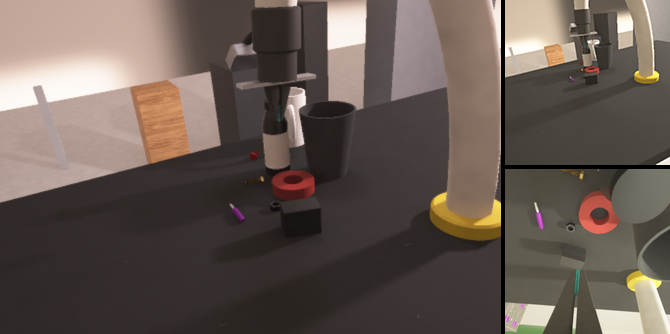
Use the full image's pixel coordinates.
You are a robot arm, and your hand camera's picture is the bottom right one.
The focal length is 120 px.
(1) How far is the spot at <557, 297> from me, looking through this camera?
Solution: 47.7 cm
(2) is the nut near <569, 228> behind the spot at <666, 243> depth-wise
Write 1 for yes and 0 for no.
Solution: 1
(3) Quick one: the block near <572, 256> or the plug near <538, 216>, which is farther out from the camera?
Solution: the block
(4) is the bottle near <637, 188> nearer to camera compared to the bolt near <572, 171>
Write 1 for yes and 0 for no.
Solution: 1
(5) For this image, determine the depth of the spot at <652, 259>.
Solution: 15.4 cm
